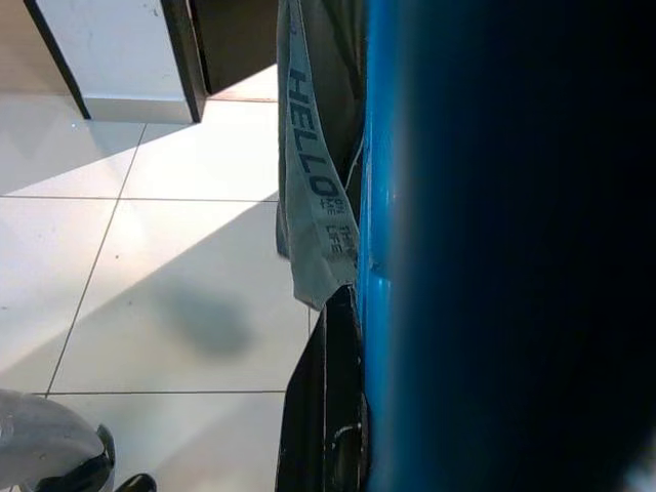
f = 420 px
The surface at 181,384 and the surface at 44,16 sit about 89.0 cm from each other.
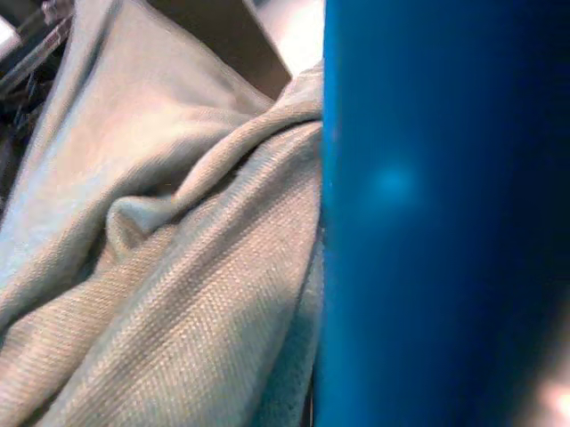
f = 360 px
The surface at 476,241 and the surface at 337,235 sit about 3.0 cm from each other.
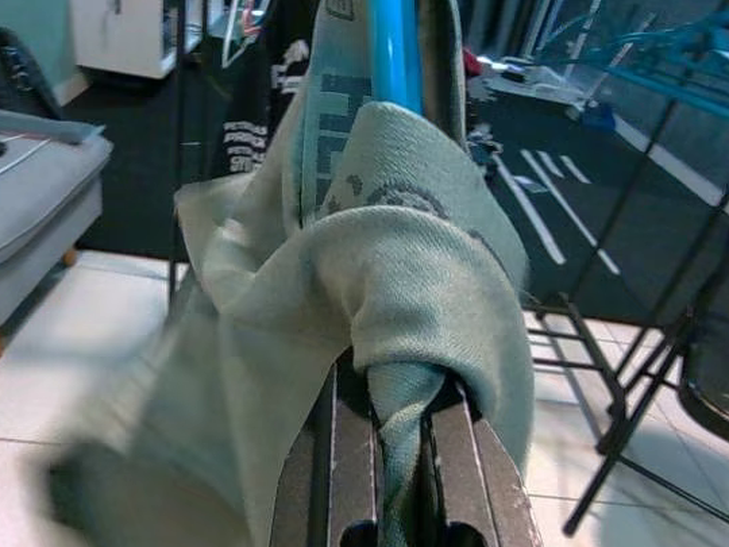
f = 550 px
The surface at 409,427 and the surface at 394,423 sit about 0.2 cm from each other.
